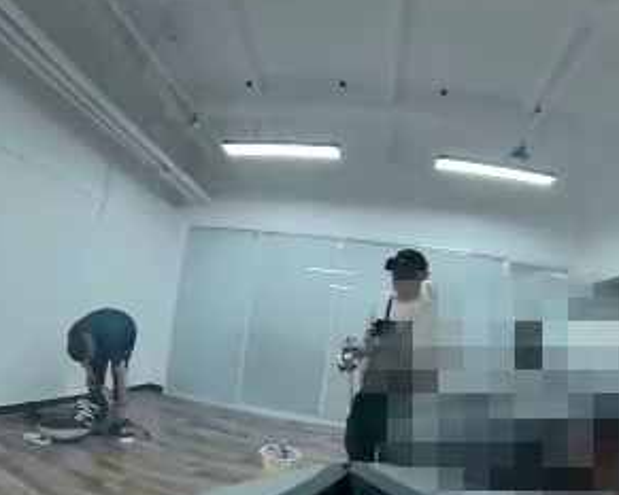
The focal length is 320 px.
If I'm looking through this camera, how far away is point 560,168?
1: 3.62m 2: 6.13m 3: 17.62m 4: 10.39m
1

If I'm looking through this camera, how far away is point 366,171?
1: 2.15m 2: 4.55m 3: 20.28m 4: 9.60m
2

If I'm looking through this camera, how far away is point 524,266?
1: 3.81m 2: 1.80m
1

If I'm looking through this camera, how far away is point 386,69?
1: 3.24m 2: 0.84m 3: 0.43m 4: 1.65m
1

If I'm looking through this camera, how far away is point 152,432?
1: 2.55m 2: 1.17m
1

If I'm looking through this camera, how far away is point 300,255?
1: 4.32m 2: 9.07m
1

What's the length of the vector from point 300,255 to point 286,228?
1: 0.46m 2: 0.24m
1

How far does the camera sit from point 286,228?
1: 8.54m 2: 4.47m 3: 1.23m 4: 2.34m
2

